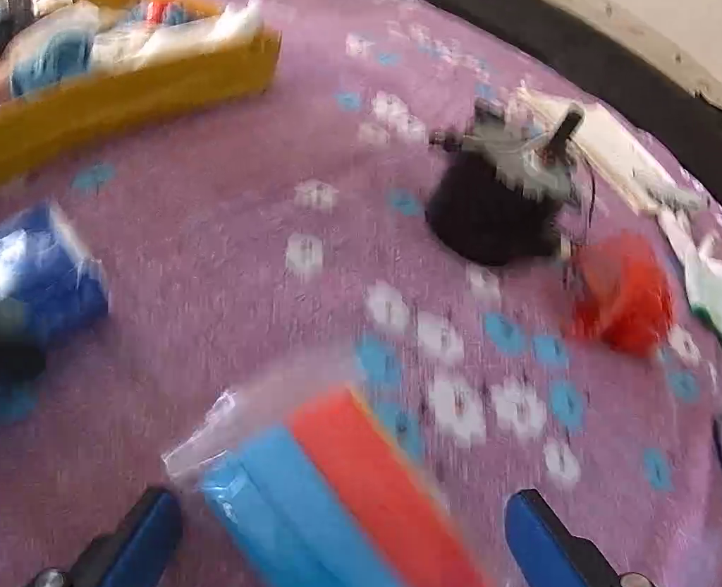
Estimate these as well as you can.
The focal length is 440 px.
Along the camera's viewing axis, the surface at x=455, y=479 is 13.2 centimeters out.
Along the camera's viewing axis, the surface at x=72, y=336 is 12.5 centimeters out.
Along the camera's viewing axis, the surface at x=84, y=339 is 12.6 centimeters out.
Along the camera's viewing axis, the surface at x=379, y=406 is 14.1 centimeters out.
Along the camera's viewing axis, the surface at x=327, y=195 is 20.5 centimeters out.
